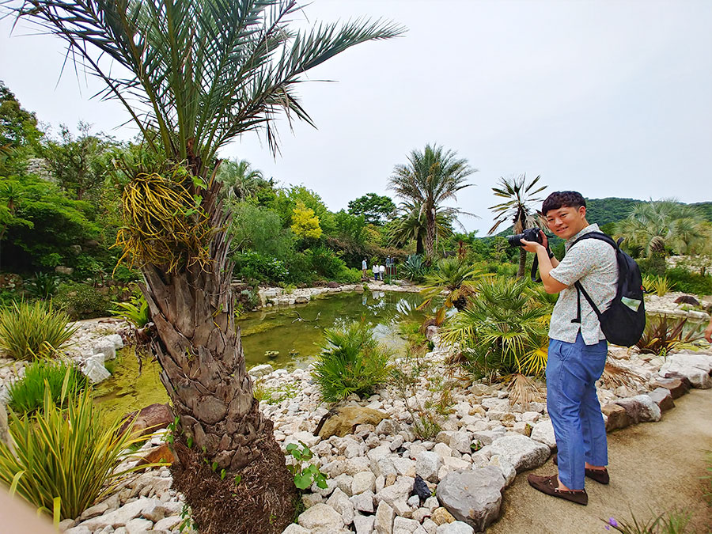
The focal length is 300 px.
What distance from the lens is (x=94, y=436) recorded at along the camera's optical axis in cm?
221

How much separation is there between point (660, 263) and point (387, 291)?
43.3ft

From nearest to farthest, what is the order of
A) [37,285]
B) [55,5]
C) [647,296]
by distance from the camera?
1. [55,5]
2. [37,285]
3. [647,296]

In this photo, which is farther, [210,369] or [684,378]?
[684,378]

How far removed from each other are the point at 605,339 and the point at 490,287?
2654 millimetres

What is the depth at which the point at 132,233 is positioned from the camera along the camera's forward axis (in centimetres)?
152

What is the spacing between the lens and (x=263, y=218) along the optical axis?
54.3 feet

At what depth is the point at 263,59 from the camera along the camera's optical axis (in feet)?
7.09

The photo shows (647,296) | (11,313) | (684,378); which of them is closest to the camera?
(684,378)

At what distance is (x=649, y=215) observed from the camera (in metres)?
22.8

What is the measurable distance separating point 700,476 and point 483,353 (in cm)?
208

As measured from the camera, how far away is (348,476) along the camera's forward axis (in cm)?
227

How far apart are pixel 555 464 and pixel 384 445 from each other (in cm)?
130

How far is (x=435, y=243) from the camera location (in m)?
20.6

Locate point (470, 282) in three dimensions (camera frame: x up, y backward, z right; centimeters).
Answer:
(-29, -582, 220)

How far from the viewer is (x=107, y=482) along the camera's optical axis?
2322 millimetres

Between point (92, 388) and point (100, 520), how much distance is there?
362 cm

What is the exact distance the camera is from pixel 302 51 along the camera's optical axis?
2.15m

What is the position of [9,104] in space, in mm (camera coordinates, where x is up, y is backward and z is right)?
(7674, -14273, -16336)

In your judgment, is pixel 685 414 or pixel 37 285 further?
pixel 37 285

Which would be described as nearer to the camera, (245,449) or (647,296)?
(245,449)

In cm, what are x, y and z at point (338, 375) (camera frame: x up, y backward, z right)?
(-143, -401, -24)

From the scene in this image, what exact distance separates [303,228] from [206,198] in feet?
62.8
